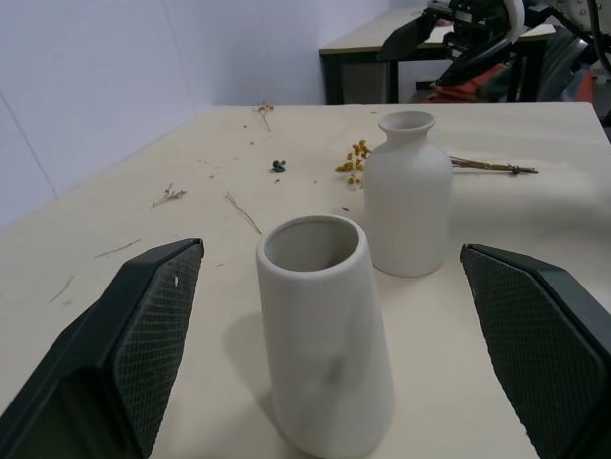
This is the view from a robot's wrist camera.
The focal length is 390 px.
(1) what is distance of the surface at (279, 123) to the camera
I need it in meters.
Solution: 0.796 m
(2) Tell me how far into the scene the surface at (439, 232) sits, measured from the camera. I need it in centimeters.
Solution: 35.1 cm
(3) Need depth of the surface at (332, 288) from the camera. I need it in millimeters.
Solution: 188 mm
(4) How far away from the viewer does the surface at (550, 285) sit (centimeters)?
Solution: 7.1 cm
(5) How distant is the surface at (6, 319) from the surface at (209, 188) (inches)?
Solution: 11.4 in
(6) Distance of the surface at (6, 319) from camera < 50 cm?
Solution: yes
